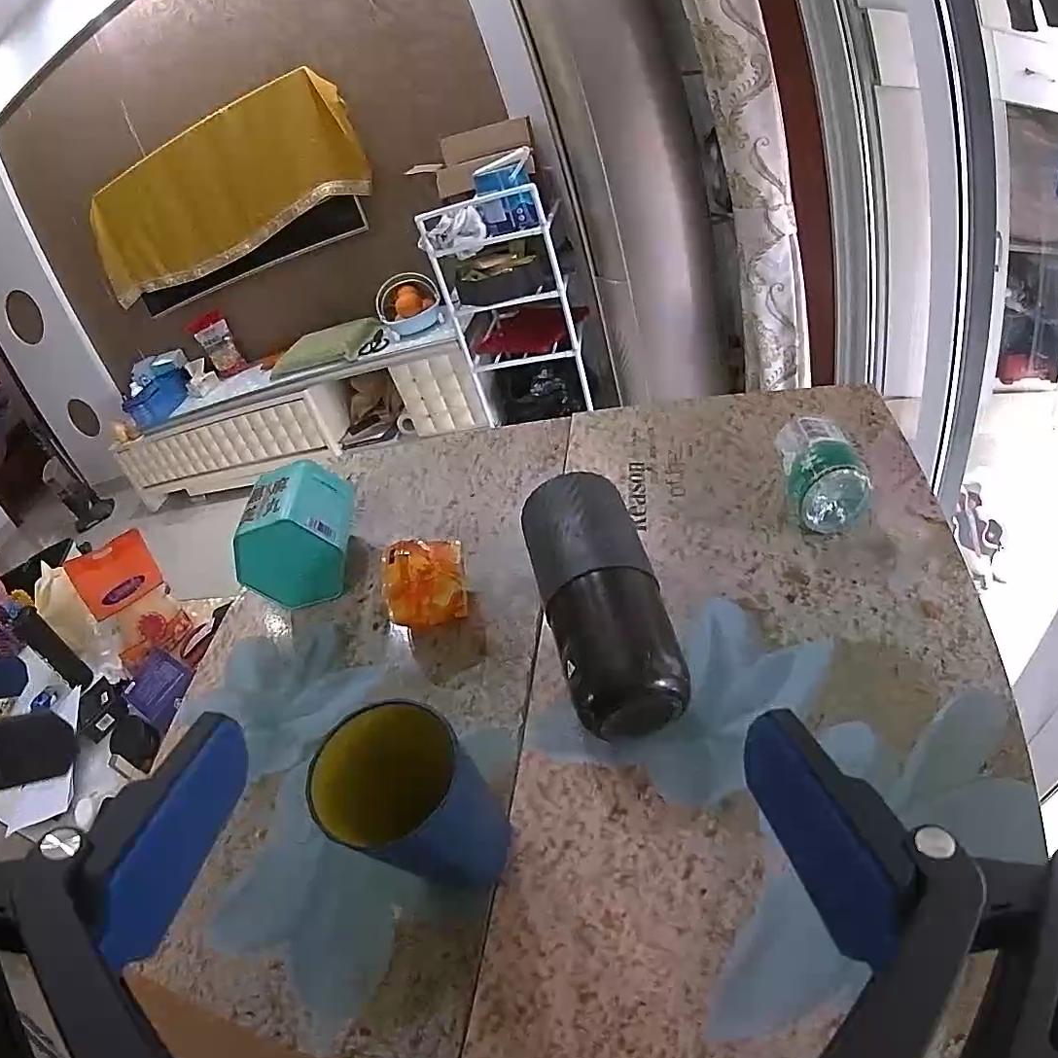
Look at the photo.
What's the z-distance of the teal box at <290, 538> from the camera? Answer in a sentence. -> It's about 46.6 centimetres away.
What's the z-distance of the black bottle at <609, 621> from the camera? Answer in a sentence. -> It's about 32.9 centimetres away.
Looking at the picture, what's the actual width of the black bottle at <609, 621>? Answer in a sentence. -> It measures about 6.9 centimetres.
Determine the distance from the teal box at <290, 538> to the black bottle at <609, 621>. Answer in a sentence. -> My estimate is 27.3 centimetres.
